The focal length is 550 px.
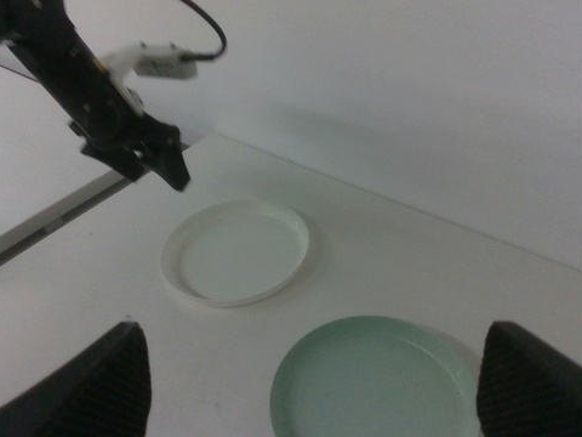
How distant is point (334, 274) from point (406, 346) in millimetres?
128

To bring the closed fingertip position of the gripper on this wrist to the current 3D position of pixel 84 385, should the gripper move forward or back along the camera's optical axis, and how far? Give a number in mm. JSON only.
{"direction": "back", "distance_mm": 31}

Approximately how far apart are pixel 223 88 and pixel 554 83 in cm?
49.4

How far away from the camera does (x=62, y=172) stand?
854 mm

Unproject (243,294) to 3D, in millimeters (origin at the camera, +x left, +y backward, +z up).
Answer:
(56, -637, -88)

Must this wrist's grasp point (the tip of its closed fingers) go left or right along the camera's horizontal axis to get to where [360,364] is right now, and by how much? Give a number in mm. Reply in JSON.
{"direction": "right", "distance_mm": 64}

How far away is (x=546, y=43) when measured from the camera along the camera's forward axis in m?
0.509

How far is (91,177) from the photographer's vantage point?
0.840 m

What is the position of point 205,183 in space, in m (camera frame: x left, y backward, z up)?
(0.126, -0.809, 0.051)

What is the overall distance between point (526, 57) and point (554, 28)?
38mm

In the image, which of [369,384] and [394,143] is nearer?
[369,384]

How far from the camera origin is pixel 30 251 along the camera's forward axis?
28.49 inches

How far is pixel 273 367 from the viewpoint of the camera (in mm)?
561

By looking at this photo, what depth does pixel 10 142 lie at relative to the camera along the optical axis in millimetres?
938

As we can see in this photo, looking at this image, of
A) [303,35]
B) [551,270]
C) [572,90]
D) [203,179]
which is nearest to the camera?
[572,90]

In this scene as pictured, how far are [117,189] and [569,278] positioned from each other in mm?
641

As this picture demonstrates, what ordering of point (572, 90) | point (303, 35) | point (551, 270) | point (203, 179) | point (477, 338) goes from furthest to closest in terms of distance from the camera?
point (203, 179)
point (303, 35)
point (551, 270)
point (477, 338)
point (572, 90)

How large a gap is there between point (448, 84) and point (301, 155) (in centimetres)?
28.7

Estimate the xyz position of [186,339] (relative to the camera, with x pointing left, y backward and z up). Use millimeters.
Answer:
(113, -593, -130)

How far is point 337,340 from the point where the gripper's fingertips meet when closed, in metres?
0.468

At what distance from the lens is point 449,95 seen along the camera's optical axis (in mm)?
607

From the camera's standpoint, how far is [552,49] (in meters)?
0.508

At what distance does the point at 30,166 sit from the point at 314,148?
456 millimetres

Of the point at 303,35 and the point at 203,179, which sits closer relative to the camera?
the point at 303,35

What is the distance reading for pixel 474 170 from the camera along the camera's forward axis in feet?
2.118

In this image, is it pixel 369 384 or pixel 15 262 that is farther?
pixel 15 262

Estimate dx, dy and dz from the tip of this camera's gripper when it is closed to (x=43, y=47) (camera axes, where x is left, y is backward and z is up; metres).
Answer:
(0.212, -0.339, 0.173)
